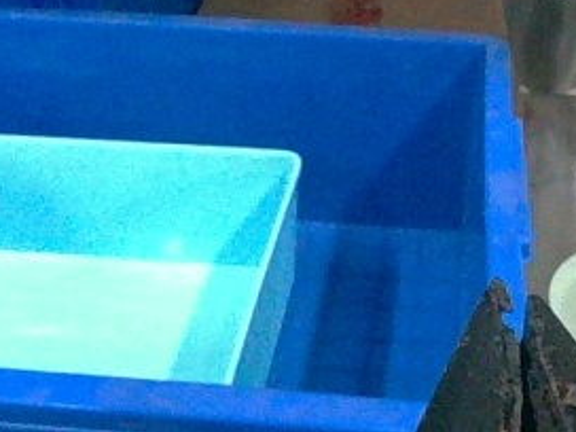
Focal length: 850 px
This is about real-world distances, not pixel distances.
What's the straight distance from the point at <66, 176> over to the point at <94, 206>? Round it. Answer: ~1 inch
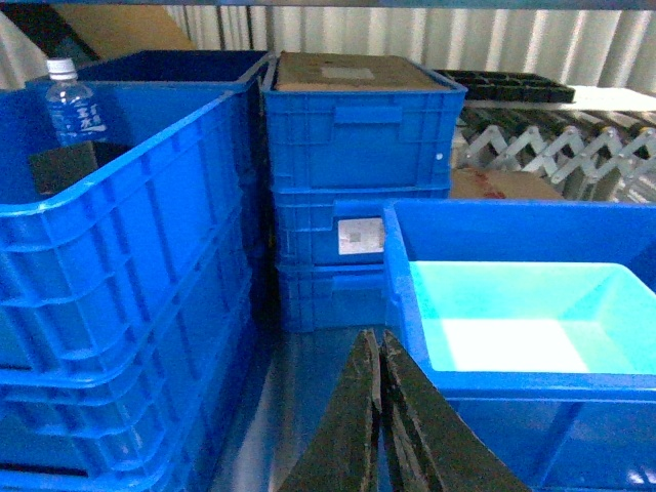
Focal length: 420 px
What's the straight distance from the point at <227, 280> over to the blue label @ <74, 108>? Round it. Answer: ~12 inches
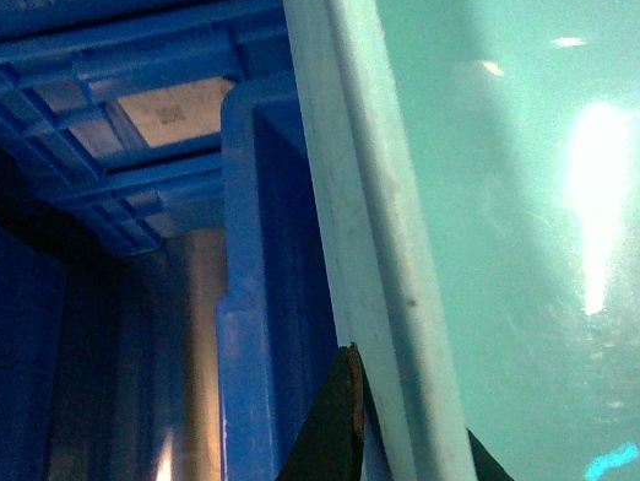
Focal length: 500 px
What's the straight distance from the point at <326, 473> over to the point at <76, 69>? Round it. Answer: ~13 inches
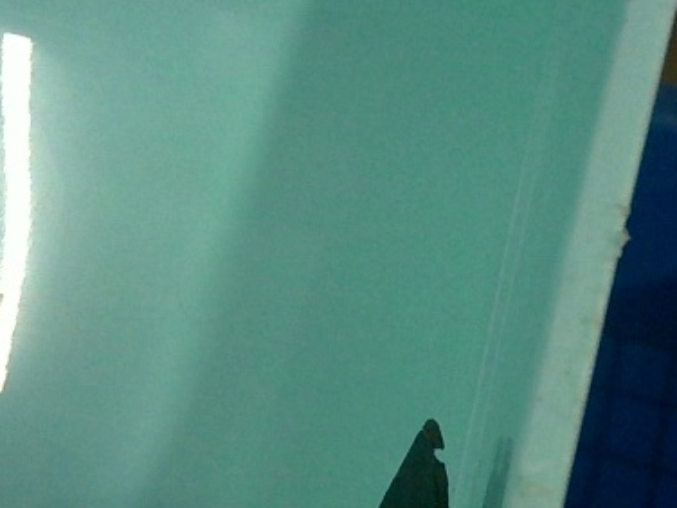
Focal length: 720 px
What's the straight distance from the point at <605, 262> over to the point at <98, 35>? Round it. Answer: ~5 inches
